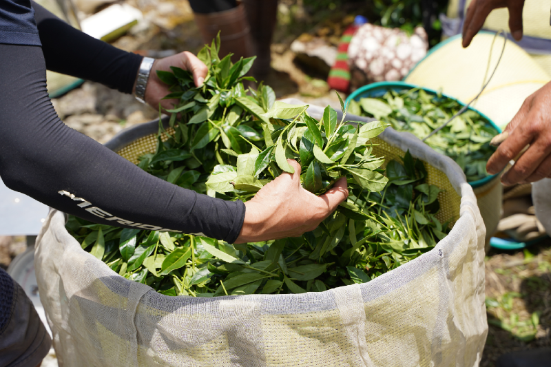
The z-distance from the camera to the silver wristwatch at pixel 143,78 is 90 cm.
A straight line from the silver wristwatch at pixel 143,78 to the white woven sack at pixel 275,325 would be 48 cm long.
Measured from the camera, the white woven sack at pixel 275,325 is 63 cm away.
